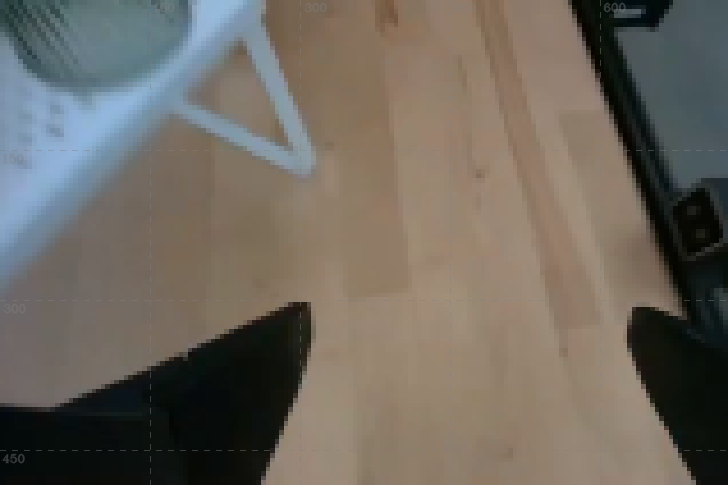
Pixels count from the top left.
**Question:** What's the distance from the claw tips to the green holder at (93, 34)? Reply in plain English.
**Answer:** The gap is 175 millimetres.

